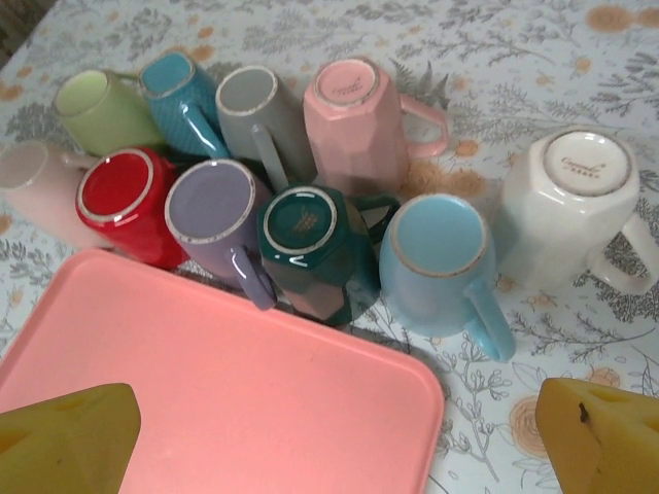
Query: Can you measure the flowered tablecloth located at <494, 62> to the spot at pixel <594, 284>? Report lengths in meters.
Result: roughly 0.246 m
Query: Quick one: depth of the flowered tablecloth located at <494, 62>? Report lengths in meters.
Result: roughly 0.412 m
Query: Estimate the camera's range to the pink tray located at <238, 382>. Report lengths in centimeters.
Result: roughly 32.5 cm
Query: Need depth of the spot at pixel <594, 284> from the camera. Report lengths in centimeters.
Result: roughly 30.7 cm
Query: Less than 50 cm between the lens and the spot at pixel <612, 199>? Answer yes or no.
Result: yes
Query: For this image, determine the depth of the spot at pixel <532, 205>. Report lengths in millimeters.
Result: roughly 239 mm
